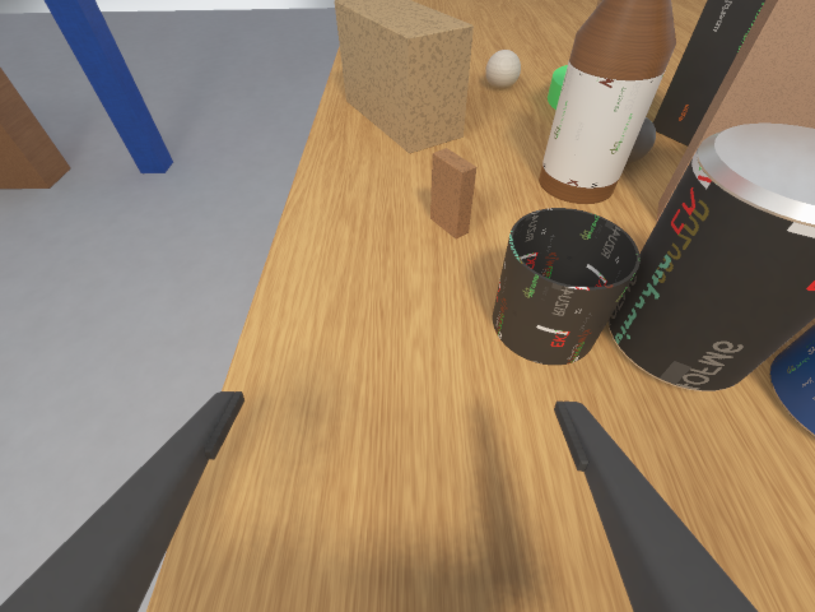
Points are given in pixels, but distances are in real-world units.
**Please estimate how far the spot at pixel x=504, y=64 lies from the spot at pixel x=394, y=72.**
171 mm

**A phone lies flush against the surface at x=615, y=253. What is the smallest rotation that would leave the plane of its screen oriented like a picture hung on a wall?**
0°

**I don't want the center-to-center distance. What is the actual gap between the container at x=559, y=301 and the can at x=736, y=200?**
6 mm

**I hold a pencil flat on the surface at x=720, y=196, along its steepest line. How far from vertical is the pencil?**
0°

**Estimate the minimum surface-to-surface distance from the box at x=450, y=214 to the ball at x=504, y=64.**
244 mm

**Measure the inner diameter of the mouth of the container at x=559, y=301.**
58 mm

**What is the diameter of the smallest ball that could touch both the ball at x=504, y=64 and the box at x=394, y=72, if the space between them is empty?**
91 mm

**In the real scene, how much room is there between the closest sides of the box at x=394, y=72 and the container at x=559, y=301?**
190 mm

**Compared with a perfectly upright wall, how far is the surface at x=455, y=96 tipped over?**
0°

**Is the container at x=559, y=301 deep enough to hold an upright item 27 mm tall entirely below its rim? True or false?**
true

